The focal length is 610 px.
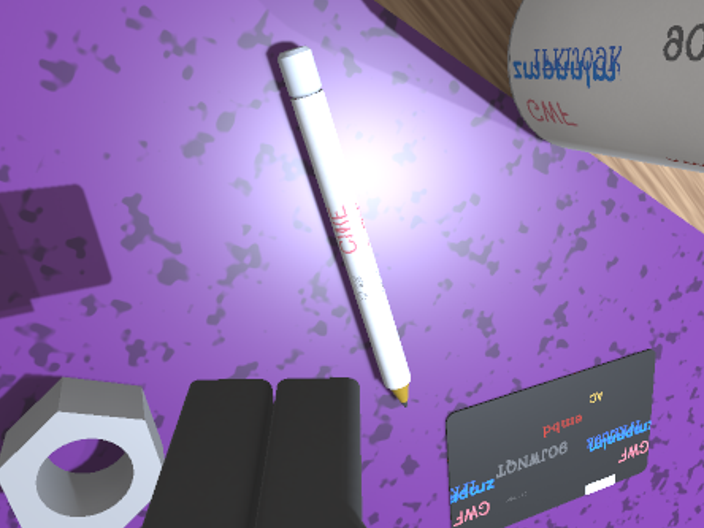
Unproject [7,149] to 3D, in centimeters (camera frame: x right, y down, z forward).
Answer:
(-7.4, -2.4, 13.1)

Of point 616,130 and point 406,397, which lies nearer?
point 616,130

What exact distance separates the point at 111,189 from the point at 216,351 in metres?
0.049

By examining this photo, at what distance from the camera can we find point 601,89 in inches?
5.25

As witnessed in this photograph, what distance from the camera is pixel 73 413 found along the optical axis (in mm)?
135

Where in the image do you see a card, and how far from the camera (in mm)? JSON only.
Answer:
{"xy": [547, 444], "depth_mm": 215}

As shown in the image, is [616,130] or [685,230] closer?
[616,130]

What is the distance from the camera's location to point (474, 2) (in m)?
0.159

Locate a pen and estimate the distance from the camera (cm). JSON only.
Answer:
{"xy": [344, 214], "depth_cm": 15.4}

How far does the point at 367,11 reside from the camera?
0.149 metres

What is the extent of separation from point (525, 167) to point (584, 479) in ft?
0.406

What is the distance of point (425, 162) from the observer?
0.547 ft

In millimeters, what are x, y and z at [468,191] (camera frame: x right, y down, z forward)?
(33, -21, 174)

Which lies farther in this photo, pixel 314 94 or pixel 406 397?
pixel 406 397

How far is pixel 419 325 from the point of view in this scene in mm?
182

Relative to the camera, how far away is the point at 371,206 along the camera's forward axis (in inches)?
6.49

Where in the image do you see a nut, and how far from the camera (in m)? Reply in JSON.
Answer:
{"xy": [76, 493], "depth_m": 0.150}

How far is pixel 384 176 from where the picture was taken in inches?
6.44

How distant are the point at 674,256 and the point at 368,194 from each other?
119 millimetres

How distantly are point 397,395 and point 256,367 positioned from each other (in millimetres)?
43
